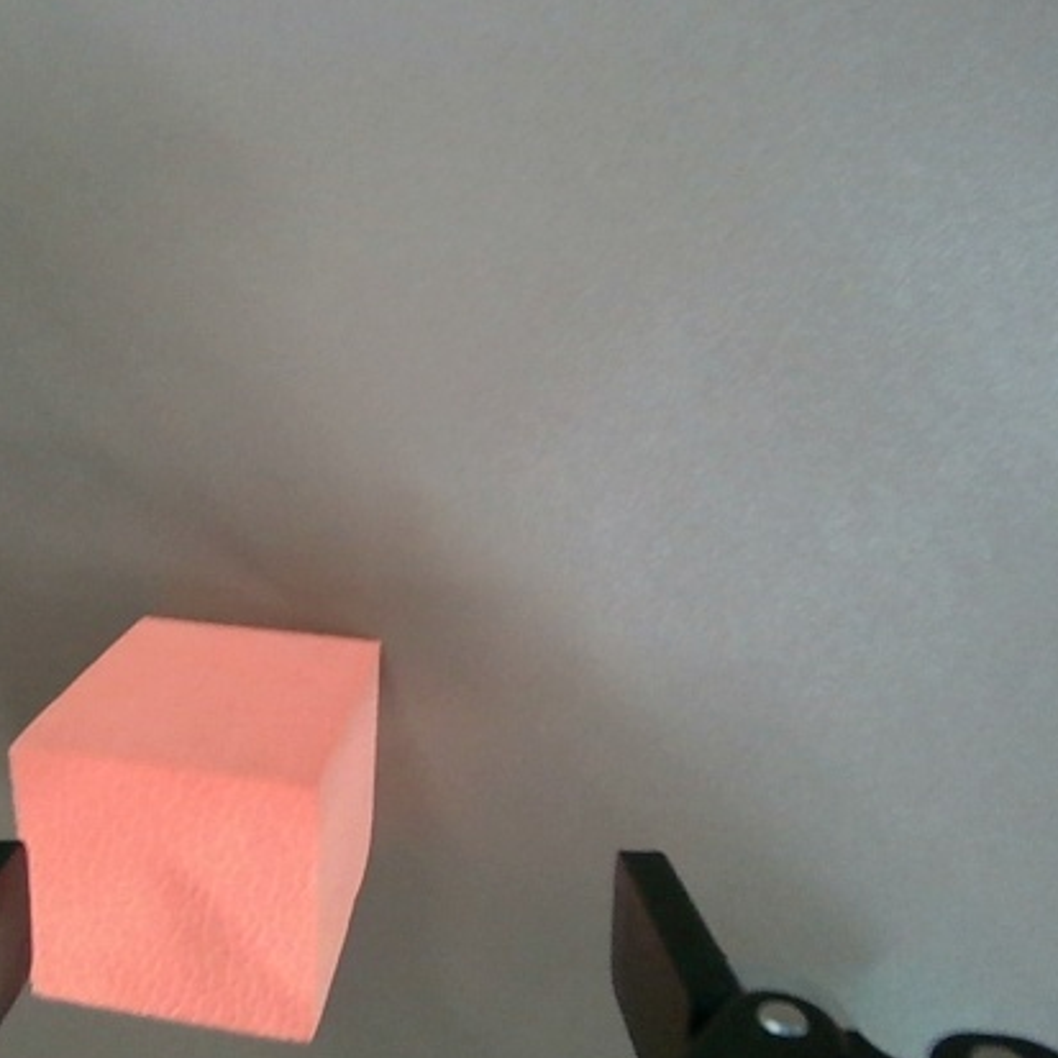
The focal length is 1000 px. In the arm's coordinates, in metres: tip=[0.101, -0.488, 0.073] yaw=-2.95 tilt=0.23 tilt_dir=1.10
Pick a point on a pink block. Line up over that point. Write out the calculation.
Pink block: pixel (193, 782)
Spot straight below the gripper: (361, 783)
Error right in the image ≈ -0.028 m
Error up in the image ≈ 0.010 m
Image right, in the arm's axes = (cos(yaw), sin(yaw)) = (cos(-2.95), sin(-2.95)) = (-0.982, -0.190)
Image up, in the arm's axes = (-sin(yaw), cos(yaw)) = (0.190, -0.982)
Move = error right × image right + error up × image up = -0.028 × (-0.982, -0.190) + 0.010 × (0.190, -0.982) = (0.029, -0.005) m
Goal = tip + move = (0.101, -0.488) + (0.029, -0.005) = (0.130, -0.493) m
Distance to move = √(0.029² + (-0.005)²) = 0.029 m
Already lined up (within 0.02 m)? 0.029 ≥ 0.02, so no
